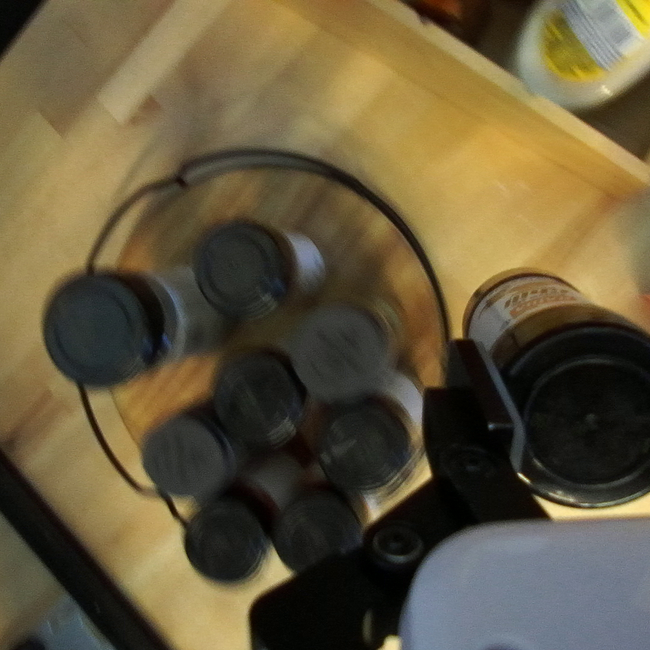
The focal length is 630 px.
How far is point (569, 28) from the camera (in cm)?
32.0
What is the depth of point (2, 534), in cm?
49.7
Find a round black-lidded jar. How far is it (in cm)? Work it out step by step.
Location: (259, 391)
Edges: (233, 358), (285, 443)
Span in the image = √((285 - 233)² + (443 - 358)²) = 100 px
Physical span ≈ 4.7 cm
Distance from the camera = focal length · physical span / span in the image = 630 · 4.7 / 100 = 29.6 cm
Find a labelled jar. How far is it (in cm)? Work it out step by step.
Location: (259, 262)
Edges: (238, 221), (276, 307)
Span in the image = √((276 - 238)² + (307 - 221)²) = 94 px
Physical span ≈ 4.3 cm
Distance from the camera = focal length · physical span / span in the image = 630 · 4.3 / 94 = 28.8 cm
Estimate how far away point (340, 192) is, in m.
0.387
